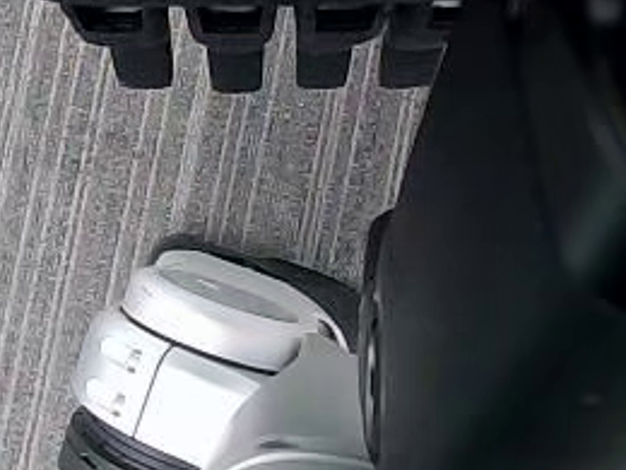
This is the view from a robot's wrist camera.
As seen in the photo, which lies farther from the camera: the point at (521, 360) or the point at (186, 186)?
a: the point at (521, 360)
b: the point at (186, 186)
b
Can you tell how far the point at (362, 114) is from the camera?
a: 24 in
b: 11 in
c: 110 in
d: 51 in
a
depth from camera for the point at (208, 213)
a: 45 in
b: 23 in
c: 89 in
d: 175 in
b
